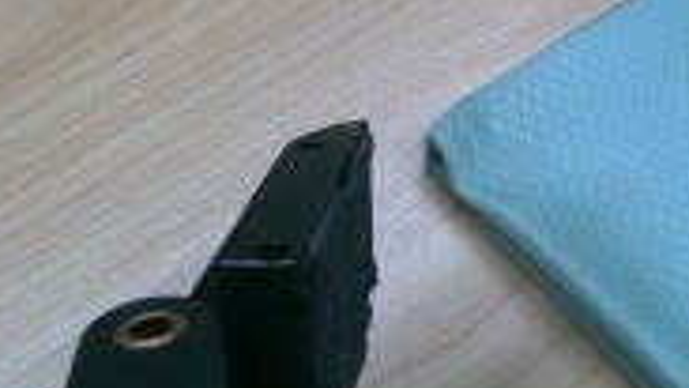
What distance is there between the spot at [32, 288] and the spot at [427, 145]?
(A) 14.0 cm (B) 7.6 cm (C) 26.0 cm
B
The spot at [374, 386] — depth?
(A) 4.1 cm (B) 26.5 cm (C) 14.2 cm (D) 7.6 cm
C
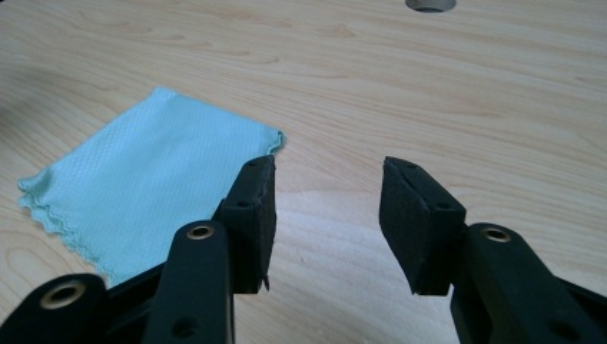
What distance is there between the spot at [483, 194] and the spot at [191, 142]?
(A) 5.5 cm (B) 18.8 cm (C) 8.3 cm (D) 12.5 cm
B
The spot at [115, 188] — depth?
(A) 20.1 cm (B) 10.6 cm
A
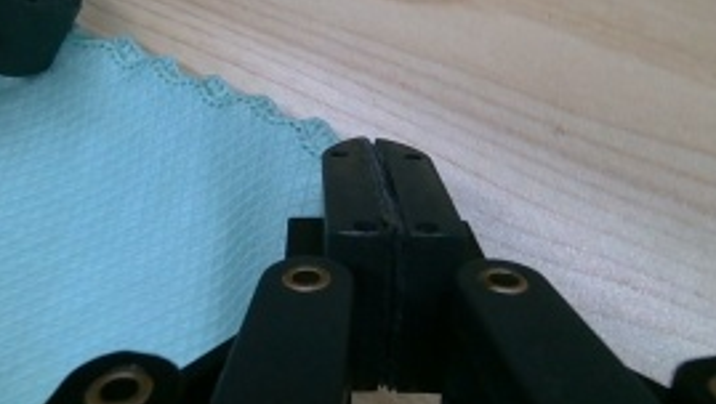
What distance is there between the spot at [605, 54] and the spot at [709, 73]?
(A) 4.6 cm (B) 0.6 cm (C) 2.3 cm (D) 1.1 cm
C
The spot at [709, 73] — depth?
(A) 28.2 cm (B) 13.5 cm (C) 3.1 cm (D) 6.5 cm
B
